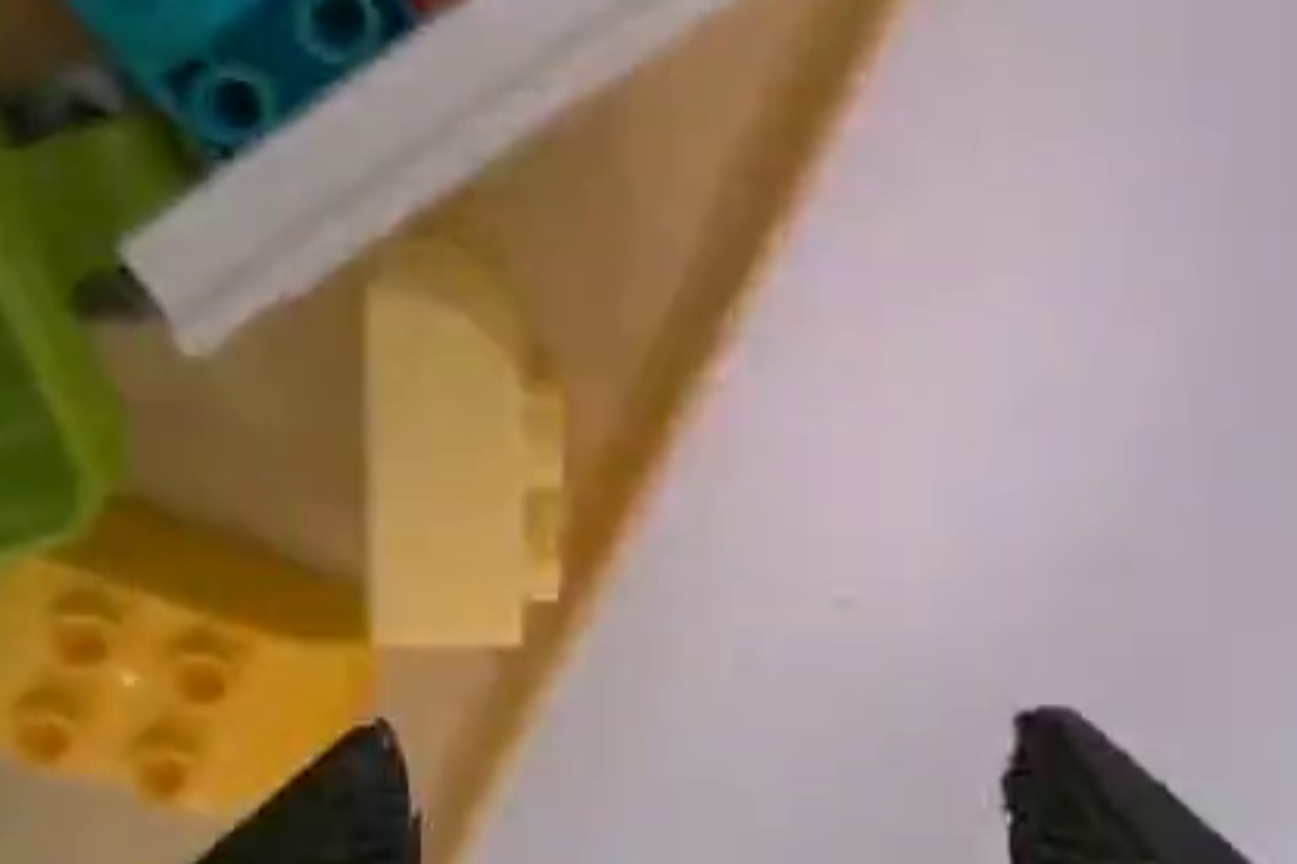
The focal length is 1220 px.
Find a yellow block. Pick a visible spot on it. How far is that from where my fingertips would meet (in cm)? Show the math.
Where the fingertips would meet: pixel (715, 784), depth ≈ 9.5 cm
Yellow block: pixel (166, 659), depth ≈ 16.5 cm
Forward = object depth - fingertip depth = 16.5 - 9.5 = 7.0 cm
Right of the fingertips ≈ -7.5 cm
Down from the fingertips ≈ 0.9 cm
Straight-line distance = √(forward² + right² + down²) = √(7.0² + (-7.5)² + 0.9²) = 10.3 cm
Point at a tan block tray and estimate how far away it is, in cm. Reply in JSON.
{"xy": [631, 229], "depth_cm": 17.5}
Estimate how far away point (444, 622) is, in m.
0.156
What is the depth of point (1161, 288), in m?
0.190
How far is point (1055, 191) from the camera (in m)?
0.184
